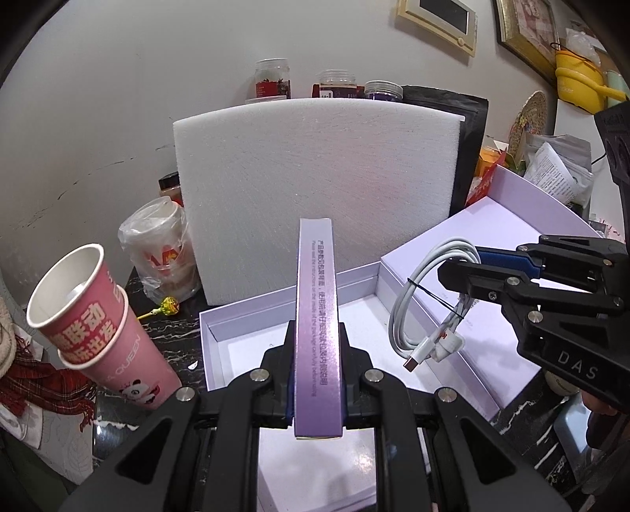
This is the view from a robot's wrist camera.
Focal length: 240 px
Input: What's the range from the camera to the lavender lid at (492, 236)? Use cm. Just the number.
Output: 24.8
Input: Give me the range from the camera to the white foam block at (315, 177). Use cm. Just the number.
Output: 24.4
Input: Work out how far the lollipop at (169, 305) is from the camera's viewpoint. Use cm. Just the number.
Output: 28.3
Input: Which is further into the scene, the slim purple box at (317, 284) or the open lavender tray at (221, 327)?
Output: open lavender tray
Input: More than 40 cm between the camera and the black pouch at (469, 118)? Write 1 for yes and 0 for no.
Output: 0
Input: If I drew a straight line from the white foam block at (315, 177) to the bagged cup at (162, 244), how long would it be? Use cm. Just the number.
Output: 20.2
